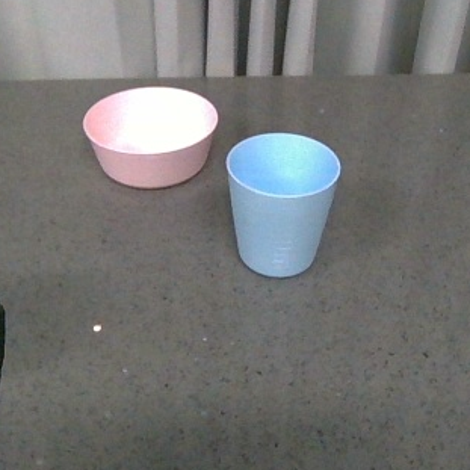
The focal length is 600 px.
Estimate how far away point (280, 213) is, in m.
0.388
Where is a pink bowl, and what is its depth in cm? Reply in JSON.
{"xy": [148, 133], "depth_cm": 59.4}
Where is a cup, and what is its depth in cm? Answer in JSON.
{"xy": [283, 176], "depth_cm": 44.7}
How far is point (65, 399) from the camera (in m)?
0.347
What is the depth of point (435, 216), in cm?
48.9
